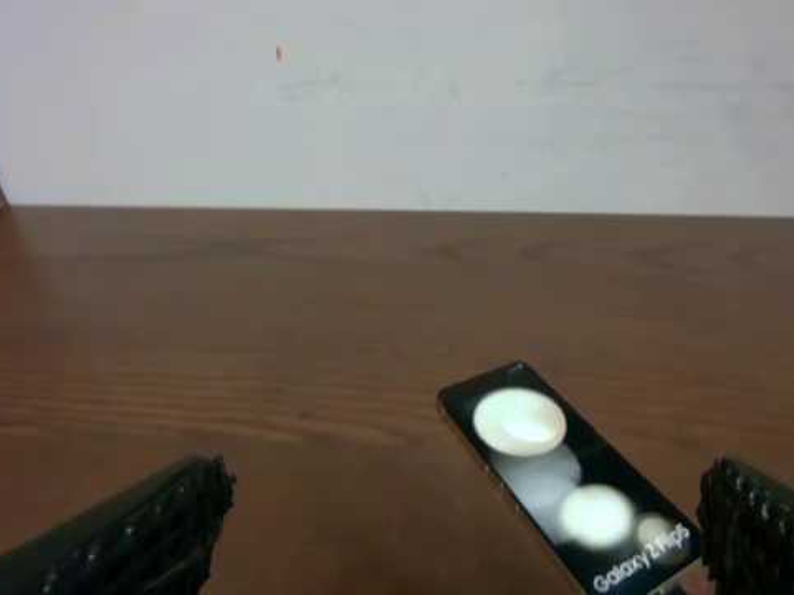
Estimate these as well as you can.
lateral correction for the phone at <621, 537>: right
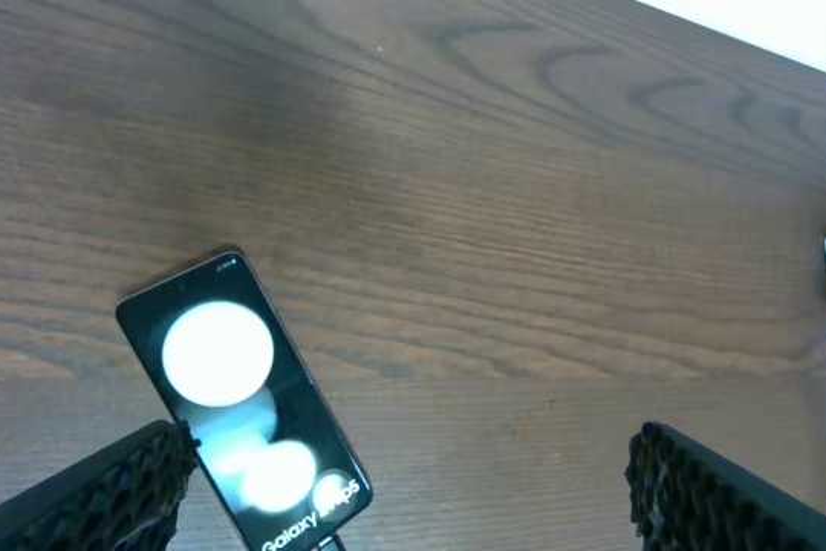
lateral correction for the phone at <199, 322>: left
